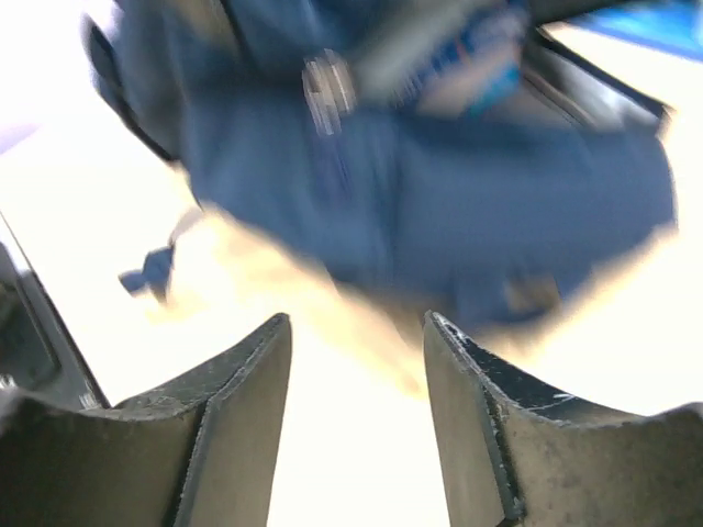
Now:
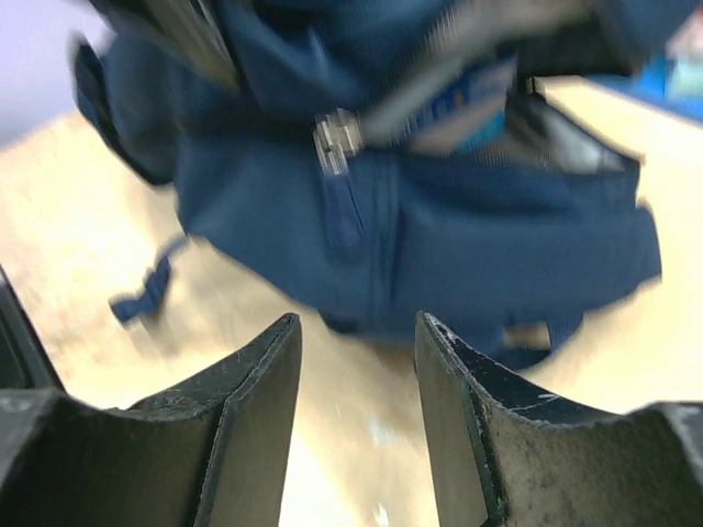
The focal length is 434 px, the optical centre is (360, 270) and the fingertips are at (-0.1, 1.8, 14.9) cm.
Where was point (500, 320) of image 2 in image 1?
[504, 272]
